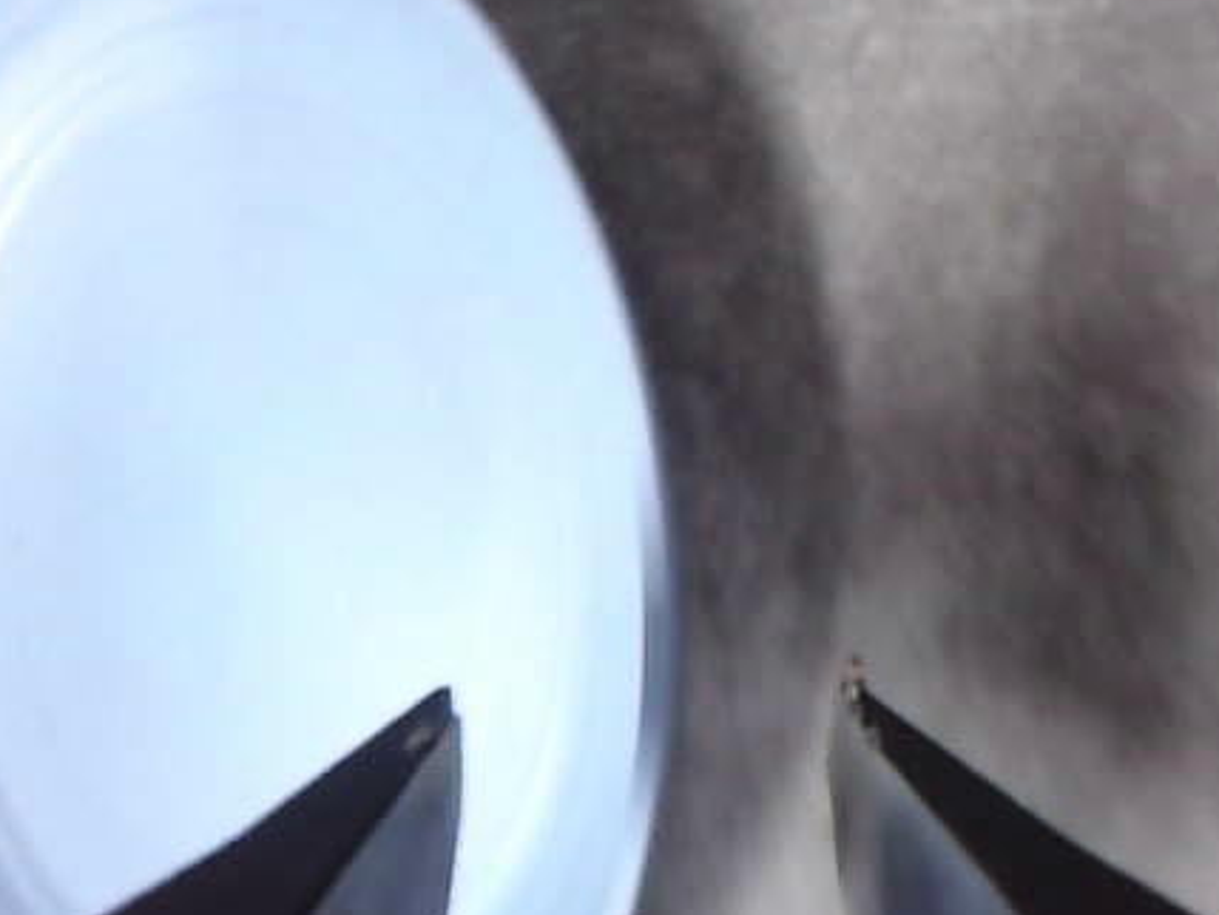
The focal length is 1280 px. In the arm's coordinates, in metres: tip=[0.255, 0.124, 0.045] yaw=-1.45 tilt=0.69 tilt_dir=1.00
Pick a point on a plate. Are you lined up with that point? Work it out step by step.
Plate: pixel (200, 407)
Spot straight below the gripper: (837, 728)
Gap right in the image ≈ -0.108 m
Gap up in the image ≈ 0.043 m
Image right, in the arm's axes = (cos(yaw), sin(yaw)) = (cos(-1.45), sin(-1.45)) = (0.121, -0.993)
Image up, in the arm's axes = (-sin(yaw), cos(yaw)) = (0.993, 0.121)
Move = gap right * image right + gap up * image up = -0.108 * (0.121, -0.993) + 0.043 * (0.993, 0.121) = (0.030, 0.112) m
Goal = tip + move = (0.255, 0.124) + (0.030, 0.112) = (0.285, 0.236) m
Distance to move = sqrt(0.030^2 + 0.112^2) = 0.116 m
Lined up (within 0.02 m)? 0.116 >= 0.02, so no
